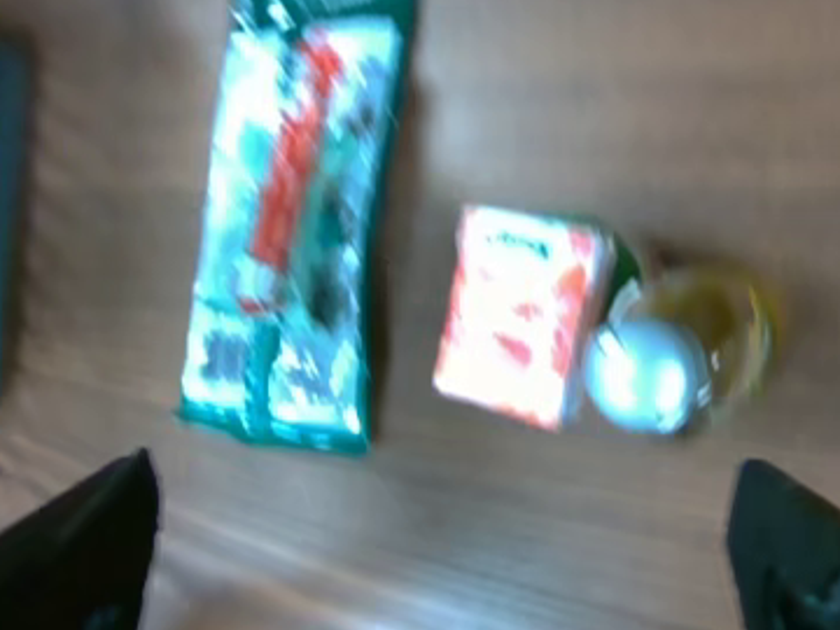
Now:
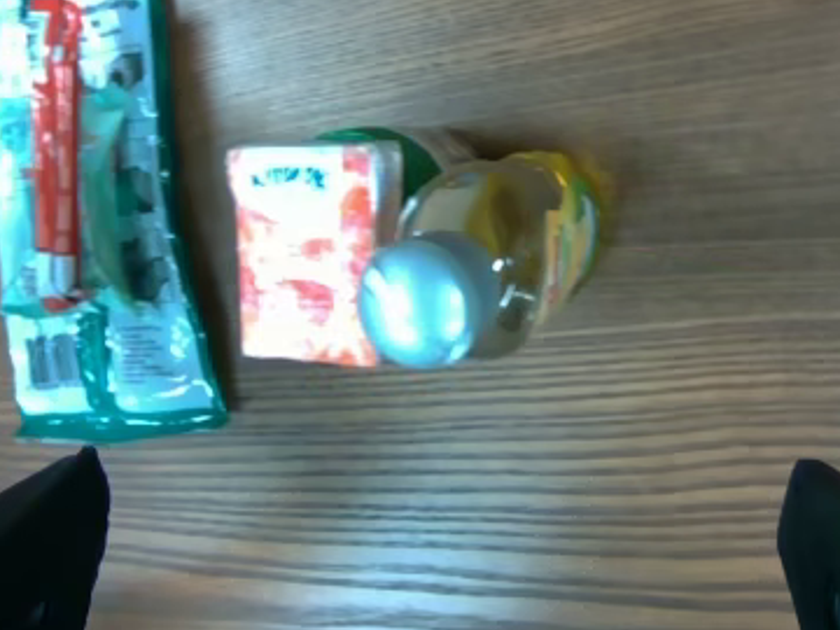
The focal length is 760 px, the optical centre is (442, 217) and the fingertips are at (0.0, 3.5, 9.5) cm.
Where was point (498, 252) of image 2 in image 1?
[709, 348]
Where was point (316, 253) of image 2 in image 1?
[526, 314]
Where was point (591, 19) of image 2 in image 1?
[798, 164]
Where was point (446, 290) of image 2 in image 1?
[669, 369]
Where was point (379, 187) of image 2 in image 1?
[594, 269]
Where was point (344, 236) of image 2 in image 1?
[554, 305]
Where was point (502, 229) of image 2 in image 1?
[713, 330]
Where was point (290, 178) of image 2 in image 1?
[518, 244]
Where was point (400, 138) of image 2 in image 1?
[613, 231]
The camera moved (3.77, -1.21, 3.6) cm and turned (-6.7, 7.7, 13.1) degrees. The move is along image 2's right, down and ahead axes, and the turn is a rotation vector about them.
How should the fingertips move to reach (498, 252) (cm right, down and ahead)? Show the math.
Same point in image 1: (709, 348)
Lens distortion: small
Corrected for the turn = (709, 348) rotated by (6.7, -7.7, -13.1) degrees = (609, 206)
Disparity in x = 609 - 498 = 111 px
Pixels from centre = 609 - 442 = 167 px
Depth = (focal length × move right - pixels from centre × move ahead) / disparity = (760 × 3.77 - 167 × 3.6) / 111 = (2865.2 - 601.2) / 111 = 2264 / 111 = 20.4 cm
Right of the camera = (x - centre x) × depth / focal length = (498 - 442) × 20.4 / 760 = 1.5 cm
Down from the camera = (y - centre y) × depth / focal length = (252 - 217) × 20.4 / 760 = 0.9 cm
From the fingertips = (right, down, depth) - fingertips = (1.5, 0.9, 20.4) - (0.0, 3.5, 9.5) = (1.5, -2.6, 10.9) cm
Between the fingers? no
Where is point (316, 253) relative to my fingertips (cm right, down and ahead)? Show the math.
Same point in image 1: (526, 314)
Lens distortion: small
Corrected for the turn = (526, 314) rotated by (6.7, -7.7, -13.1) degrees = (433, 215)
Disparity in x = 433 - 316 = 117 px
Pixels from centre = 433 - 442 = -9 px
Depth = (focal length × move right - pixels from centre × move ahead) / disparity = (760 × 3.77 - (-9) × 3.6) / 117 = (2865.2 - (-32.4)) / 117 = 2897.6 / 117 = 24.8 cm
Right of the camera = (x - centre x) × depth / focal length = (316 - 442) × 24.8 / 760 = -4.1 cm
Down from the camera = (y - centre y) × depth / focal length = (253 - 217) × 24.8 / 760 = 1.2 cm
From the fingertips = (right, down, depth) - fingertips = (-4.1, 1.2, 24.8) - (0.0, 3.5, 9.5) = (-4.1, -2.3, 15.3) cm
Between the fingers? no
